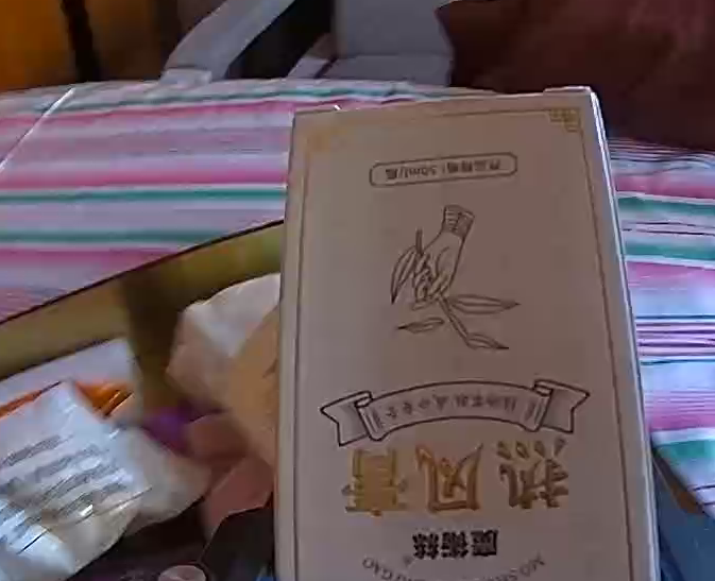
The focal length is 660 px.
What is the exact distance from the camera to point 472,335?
7.6cm

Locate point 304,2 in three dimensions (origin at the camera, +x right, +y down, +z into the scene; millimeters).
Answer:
(-104, -488, 1042)

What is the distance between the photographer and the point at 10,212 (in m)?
0.449

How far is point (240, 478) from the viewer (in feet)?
0.739

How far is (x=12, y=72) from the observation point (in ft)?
3.072

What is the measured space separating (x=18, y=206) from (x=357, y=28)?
69.6 cm

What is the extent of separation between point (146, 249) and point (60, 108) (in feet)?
0.898

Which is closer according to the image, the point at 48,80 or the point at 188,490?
the point at 188,490

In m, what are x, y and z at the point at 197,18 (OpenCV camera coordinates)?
(-0.386, -0.613, 1.382)

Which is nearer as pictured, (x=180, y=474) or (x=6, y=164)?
(x=180, y=474)

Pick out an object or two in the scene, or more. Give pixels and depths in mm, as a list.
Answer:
- box (463,420): 75 mm

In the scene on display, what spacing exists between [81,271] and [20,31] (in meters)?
0.789

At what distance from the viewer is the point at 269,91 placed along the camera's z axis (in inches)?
20.68

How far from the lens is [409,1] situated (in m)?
0.944

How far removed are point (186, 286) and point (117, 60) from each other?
1039 millimetres

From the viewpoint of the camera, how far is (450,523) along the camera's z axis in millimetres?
75

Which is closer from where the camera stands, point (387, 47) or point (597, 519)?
point (597, 519)

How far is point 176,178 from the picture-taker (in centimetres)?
44.9
